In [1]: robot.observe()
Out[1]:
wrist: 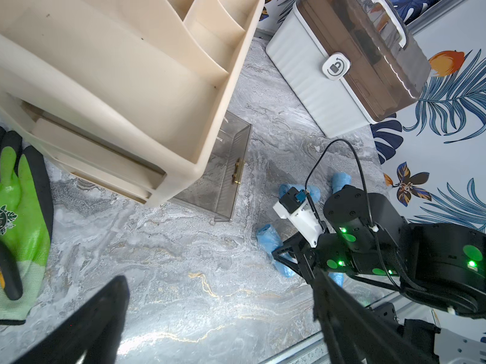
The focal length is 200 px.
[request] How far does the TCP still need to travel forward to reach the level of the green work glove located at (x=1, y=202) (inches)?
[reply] About 6.4 inches.
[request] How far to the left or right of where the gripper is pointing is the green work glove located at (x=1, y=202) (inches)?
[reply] 11.6 inches left.
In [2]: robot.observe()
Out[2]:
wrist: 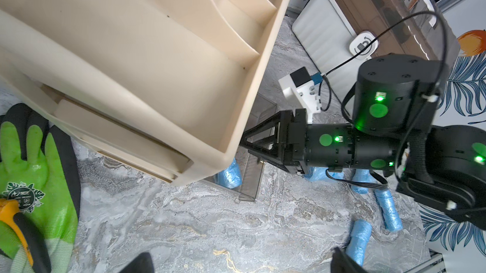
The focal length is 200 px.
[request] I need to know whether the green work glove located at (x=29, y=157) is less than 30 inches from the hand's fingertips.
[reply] Yes.
